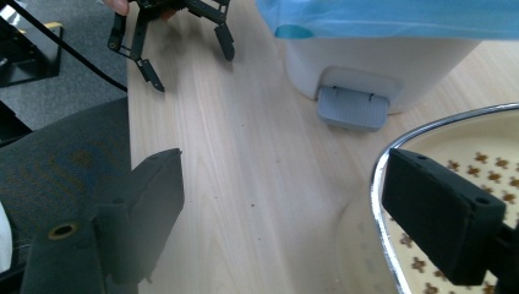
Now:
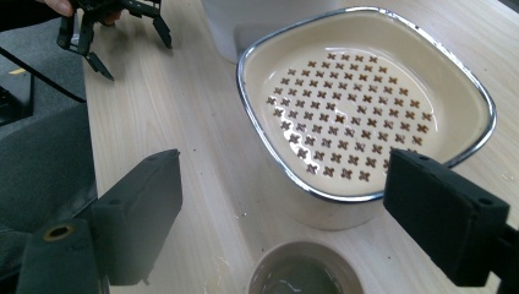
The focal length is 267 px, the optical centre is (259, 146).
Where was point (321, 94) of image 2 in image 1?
hidden
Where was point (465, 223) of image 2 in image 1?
on the gripper
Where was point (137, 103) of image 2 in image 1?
[188, 129]
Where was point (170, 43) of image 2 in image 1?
[233, 57]
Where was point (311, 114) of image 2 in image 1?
hidden
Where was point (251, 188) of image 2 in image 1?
[318, 269]
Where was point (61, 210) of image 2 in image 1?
hidden
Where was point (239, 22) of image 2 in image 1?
[334, 61]
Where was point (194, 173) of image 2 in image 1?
[250, 236]
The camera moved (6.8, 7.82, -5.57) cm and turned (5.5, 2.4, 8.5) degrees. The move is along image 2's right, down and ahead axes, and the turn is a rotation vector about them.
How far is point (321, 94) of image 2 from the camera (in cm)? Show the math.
Same point in image 1: hidden, so can't triangulate
Depth by eye ≈ 20.5 cm
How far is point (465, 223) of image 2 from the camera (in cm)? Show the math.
Same point in image 1: it moves with the camera, so can't triangulate
Depth by eye ≈ 6.5 cm
